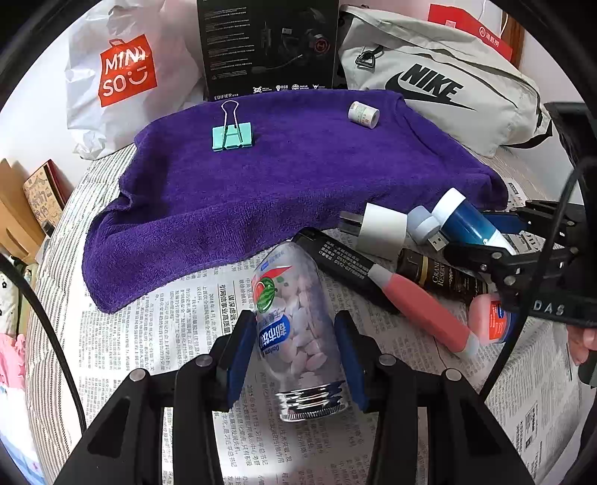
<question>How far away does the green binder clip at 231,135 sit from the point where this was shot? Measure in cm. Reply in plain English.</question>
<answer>Measured from the camera, the green binder clip at 231,135 is 20.6 cm away.</answer>
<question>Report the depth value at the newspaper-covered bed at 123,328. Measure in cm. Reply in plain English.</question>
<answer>From the viewpoint of this photo, the newspaper-covered bed at 123,328 is 11.7 cm away.</answer>
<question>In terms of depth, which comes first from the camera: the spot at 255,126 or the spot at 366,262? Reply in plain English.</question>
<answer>Of the spot at 255,126 and the spot at 366,262, nearest the camera position is the spot at 366,262.</answer>
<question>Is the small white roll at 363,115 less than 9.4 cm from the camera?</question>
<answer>No</answer>
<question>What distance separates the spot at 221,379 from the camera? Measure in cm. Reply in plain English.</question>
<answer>The distance from the camera to the spot at 221,379 is 6.8 cm.</answer>
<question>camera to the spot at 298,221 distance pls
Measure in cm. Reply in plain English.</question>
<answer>In this image, the depth of the spot at 298,221 is roughly 13.9 cm.</answer>
